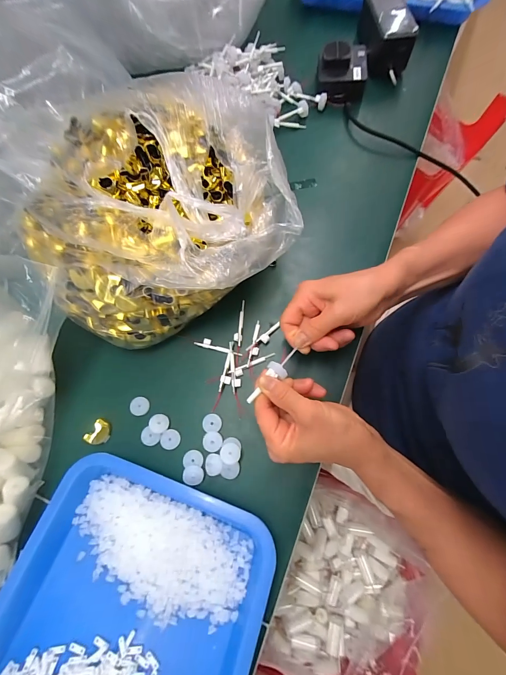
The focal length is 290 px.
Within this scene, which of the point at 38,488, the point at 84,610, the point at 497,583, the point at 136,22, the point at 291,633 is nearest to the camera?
the point at 497,583

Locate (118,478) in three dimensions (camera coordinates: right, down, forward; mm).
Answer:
(-144, 149, 313)

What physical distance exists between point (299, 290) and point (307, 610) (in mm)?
562

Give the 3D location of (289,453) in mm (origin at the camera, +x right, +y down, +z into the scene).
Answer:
(32, 102, 258)

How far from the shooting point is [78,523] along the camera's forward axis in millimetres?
303

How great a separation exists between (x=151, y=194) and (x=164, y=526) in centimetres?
34.6

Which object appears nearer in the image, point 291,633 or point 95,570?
point 95,570

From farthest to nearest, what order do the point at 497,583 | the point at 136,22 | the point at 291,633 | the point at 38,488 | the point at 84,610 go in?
the point at 291,633, the point at 136,22, the point at 38,488, the point at 84,610, the point at 497,583

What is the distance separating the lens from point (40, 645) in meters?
0.266

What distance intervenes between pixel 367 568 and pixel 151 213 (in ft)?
2.233

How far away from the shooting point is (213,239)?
0.280 meters

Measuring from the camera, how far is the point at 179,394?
0.341 metres

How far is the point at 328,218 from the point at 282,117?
0.592ft

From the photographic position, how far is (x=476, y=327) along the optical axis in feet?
0.735

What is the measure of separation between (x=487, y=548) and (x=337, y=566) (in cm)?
38.9

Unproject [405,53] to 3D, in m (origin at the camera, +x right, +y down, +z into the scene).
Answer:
(0.230, -0.430, 0.437)

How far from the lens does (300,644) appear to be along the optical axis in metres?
0.506

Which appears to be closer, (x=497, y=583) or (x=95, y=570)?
(x=497, y=583)

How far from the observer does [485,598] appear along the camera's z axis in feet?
0.794

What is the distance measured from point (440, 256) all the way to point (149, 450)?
14.60 inches

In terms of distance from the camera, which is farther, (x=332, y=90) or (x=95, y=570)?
(x=332, y=90)

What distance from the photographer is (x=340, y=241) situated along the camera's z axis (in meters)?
0.393

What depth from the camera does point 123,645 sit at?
0.262m
